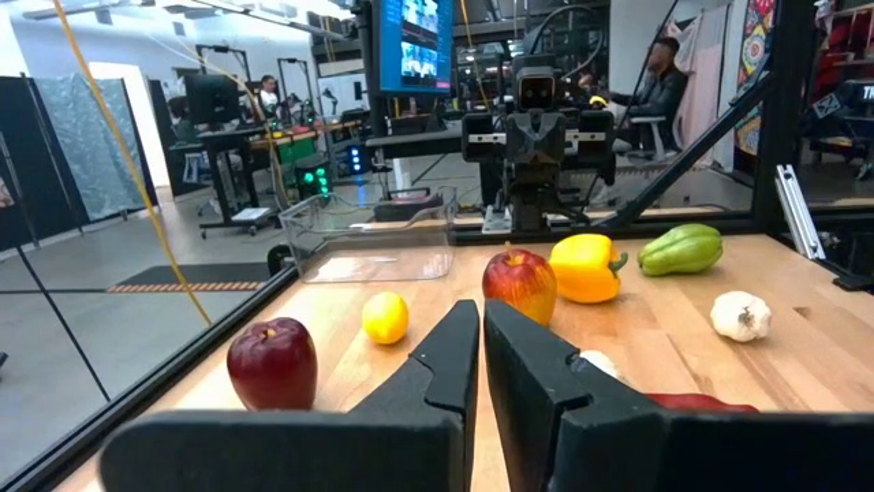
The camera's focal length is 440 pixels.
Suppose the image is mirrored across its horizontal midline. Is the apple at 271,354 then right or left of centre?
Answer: Left.
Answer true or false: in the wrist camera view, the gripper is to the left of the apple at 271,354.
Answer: False.
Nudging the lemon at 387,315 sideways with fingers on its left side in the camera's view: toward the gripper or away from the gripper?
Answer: Toward the gripper.
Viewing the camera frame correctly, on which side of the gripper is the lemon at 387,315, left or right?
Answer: Left.
